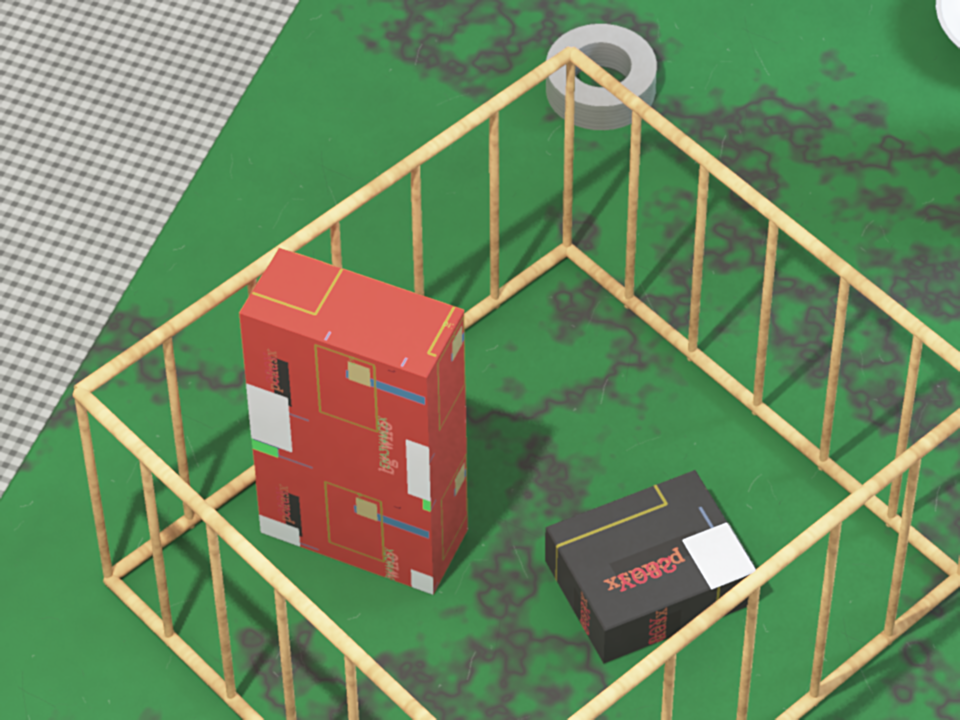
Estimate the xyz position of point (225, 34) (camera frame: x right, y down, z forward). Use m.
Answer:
(-0.196, -0.251, 2.712)

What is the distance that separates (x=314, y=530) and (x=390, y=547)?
0.134 feet

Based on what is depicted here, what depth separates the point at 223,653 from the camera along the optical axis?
1.597 metres

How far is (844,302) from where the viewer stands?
1.608m

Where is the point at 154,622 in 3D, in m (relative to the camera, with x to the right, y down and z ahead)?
(-0.153, 0.123, 1.653)

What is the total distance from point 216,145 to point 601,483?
29.3cm

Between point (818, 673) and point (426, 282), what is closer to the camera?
point (818, 673)

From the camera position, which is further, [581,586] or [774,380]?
[774,380]

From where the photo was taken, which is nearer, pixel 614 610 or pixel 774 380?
pixel 614 610

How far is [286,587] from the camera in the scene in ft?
4.881

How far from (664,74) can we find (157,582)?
0.437 metres

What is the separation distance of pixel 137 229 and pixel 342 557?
37.59 inches

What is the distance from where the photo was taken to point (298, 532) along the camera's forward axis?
1.677 metres

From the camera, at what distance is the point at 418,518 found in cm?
162.4

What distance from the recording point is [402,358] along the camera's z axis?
1.539 m

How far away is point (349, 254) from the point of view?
1.797 m

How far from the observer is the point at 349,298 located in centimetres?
156.0
